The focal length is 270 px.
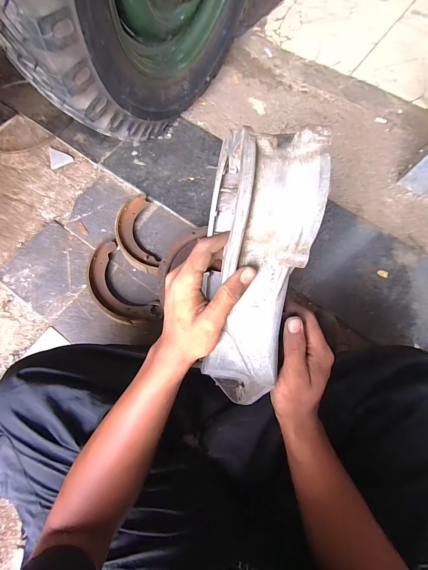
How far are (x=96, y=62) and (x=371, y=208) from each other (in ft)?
2.426

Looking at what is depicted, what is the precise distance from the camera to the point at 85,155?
77.1 cm

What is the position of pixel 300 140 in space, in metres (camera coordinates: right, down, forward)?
(0.068, -0.117, 0.225)

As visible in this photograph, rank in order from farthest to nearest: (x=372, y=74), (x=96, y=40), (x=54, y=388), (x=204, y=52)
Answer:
(x=372, y=74) → (x=204, y=52) → (x=96, y=40) → (x=54, y=388)

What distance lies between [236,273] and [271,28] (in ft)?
4.057

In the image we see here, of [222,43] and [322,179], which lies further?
[222,43]

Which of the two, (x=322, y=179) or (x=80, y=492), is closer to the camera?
(x=322, y=179)

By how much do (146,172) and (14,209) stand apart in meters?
0.376

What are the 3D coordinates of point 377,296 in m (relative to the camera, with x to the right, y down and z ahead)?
(0.384, 0.026, 0.683)

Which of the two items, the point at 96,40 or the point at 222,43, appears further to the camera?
the point at 222,43

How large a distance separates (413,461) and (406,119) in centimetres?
97.2

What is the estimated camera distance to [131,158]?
2.531 feet

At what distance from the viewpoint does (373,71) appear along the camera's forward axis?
0.979 m

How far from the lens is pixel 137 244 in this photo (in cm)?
68.2

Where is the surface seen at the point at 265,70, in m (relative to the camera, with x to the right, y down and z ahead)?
(0.172, -0.746, 0.955)

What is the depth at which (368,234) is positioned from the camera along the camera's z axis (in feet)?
2.458

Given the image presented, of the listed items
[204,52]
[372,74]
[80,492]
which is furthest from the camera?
[372,74]

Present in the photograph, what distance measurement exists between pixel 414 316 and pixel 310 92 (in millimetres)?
771

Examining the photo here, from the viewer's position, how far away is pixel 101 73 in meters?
0.493

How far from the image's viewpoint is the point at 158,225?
2.347 feet

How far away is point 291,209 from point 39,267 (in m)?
0.655

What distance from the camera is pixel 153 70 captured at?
61.9cm

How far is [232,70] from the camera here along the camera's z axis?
928 millimetres
